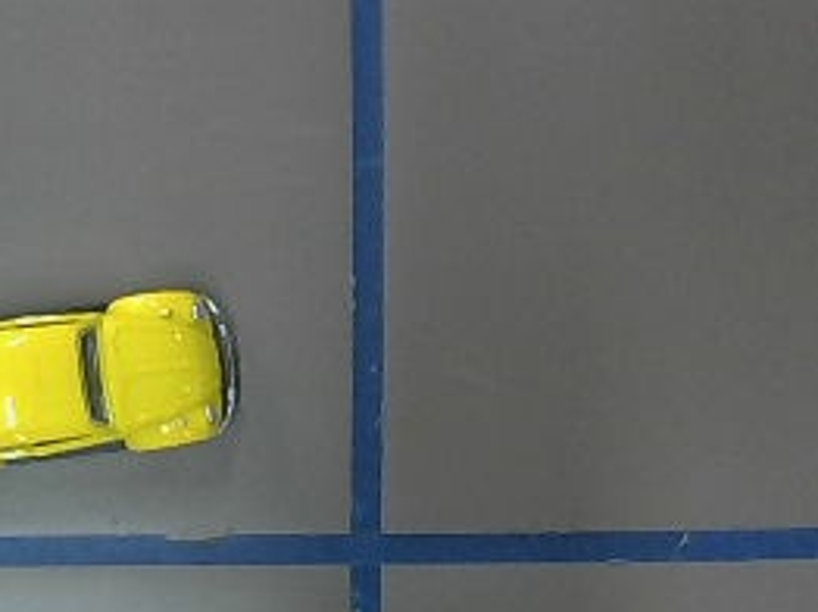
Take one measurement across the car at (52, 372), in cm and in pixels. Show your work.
Actual size ~ 4.2 cm
Opposite edges: (45, 313), (62, 453)
Size in the image = sqrt((62 - 45)**2 + (453 - 313)**2) = 141 px
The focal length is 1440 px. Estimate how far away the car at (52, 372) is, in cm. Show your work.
Distance from the camera = focal length * actual size / size in the image = 1440 * 4.2 / 141 = 42.9 cm
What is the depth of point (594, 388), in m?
0.46
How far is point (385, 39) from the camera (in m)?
0.45
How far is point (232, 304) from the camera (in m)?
0.46
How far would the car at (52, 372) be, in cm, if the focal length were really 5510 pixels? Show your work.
Distance from the camera = focal length * actual size / size in the image = 5510 * 4.2 / 141 = 164.1 cm
